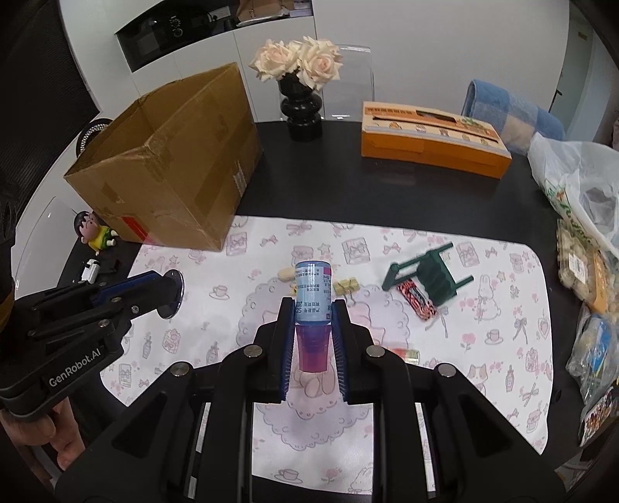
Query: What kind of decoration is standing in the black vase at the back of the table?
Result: Flowers
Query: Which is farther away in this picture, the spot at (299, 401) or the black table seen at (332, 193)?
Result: The black table seen at (332, 193).
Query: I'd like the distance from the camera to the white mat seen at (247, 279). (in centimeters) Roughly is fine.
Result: About 35 centimeters.
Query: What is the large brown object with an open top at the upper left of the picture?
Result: A cardboard box
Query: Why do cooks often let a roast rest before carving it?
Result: Resting lets the juices settle back into the meat so that it stays moist when cut.
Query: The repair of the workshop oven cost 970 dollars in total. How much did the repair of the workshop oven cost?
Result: 970 dollars
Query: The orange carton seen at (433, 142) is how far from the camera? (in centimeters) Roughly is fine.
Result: About 38 centimeters.
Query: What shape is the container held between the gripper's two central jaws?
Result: It is roughly cylindrical.
